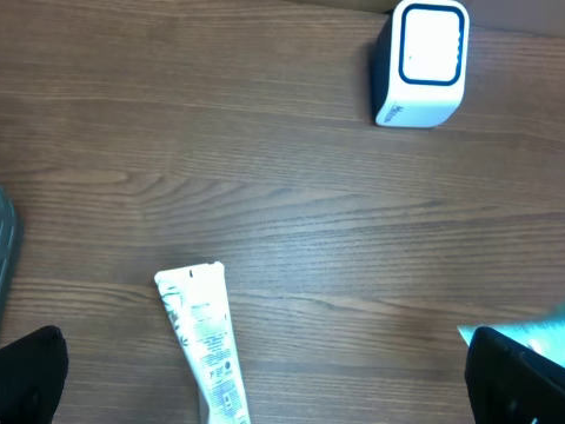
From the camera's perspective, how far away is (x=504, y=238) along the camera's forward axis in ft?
1.57

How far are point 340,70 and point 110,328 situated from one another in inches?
16.15

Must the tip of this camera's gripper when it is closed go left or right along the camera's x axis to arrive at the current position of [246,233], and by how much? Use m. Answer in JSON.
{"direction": "left", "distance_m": 0.035}

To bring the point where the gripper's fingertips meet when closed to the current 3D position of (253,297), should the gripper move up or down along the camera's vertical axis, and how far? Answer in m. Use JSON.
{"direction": "down", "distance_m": 0.059}

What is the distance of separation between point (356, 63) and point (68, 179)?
0.38 metres

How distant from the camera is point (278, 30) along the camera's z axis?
1.626 ft

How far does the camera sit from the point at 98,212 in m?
0.41

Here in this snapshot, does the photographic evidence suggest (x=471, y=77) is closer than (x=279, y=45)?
No

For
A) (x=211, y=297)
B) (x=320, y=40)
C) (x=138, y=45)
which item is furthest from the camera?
(x=320, y=40)

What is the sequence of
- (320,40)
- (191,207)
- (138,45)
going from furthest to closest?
(320,40) → (138,45) → (191,207)

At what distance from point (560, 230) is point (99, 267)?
55.1cm

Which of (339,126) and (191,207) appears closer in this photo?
(191,207)

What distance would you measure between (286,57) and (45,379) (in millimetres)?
473

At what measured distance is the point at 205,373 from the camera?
0.35 metres

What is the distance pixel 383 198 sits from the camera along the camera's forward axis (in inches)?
18.29

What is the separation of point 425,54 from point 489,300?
291 mm

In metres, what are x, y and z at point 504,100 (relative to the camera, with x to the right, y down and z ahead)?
(0.295, -0.148, 0.523)

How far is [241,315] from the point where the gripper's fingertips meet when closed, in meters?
0.33

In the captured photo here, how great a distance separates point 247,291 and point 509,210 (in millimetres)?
338

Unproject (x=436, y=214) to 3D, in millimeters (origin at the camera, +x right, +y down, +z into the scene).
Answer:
(184, 4, 470)

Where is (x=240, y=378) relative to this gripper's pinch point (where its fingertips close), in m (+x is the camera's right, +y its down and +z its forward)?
(-0.036, 0.132, 0.282)

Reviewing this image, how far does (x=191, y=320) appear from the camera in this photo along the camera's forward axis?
363 millimetres

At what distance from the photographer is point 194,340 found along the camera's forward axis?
1.163ft

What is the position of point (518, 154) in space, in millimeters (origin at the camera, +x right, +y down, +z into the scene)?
(304, -74, 508)

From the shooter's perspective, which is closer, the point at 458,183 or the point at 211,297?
the point at 211,297

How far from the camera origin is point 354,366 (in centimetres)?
41.5

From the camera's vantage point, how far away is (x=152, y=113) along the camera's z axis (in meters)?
0.45
